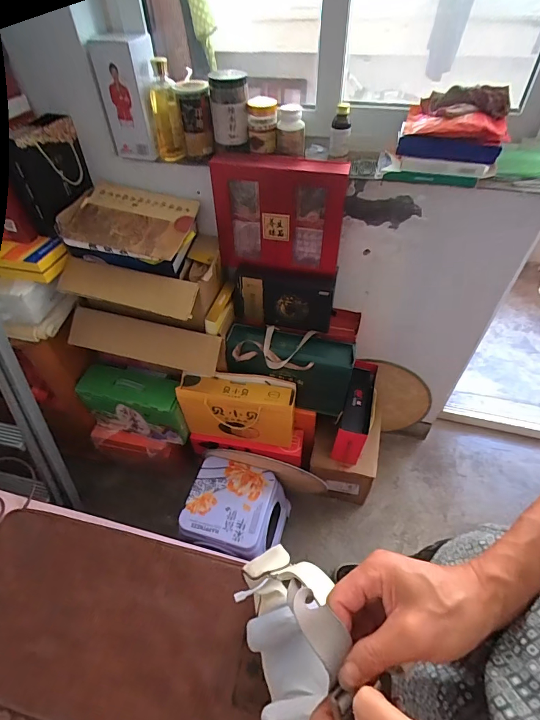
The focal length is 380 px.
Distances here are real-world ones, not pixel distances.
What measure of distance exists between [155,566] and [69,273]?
725 millimetres

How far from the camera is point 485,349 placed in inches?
76.50

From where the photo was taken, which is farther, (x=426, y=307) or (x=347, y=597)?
(x=426, y=307)

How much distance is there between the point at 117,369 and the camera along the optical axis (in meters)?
1.274

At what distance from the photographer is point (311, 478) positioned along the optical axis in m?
1.160

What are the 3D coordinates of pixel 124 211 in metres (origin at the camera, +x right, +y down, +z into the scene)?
(-0.388, -0.394, 1.021)

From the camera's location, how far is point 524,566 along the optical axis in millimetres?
303

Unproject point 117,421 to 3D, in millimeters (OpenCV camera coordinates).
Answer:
(-524, 211, 1319)

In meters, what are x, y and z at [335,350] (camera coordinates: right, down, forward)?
(0.189, -0.027, 1.105)

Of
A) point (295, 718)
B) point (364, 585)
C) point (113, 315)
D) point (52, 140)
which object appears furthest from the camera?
point (113, 315)

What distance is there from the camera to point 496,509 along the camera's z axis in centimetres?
140.8

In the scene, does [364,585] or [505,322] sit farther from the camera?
[505,322]

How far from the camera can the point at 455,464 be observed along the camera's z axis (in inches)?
60.41

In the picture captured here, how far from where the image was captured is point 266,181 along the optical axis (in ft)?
2.924

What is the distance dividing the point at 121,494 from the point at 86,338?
63.1cm

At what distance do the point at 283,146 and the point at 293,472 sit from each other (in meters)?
0.875

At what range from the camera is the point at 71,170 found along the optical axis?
3.196ft

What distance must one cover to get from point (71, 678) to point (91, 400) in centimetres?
74.1

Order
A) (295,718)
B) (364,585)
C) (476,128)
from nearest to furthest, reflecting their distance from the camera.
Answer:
1. (364,585)
2. (295,718)
3. (476,128)

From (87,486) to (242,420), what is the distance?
0.649 metres

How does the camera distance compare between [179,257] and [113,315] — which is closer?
[179,257]

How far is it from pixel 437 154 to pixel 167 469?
130.6 cm

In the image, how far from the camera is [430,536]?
4.394 ft
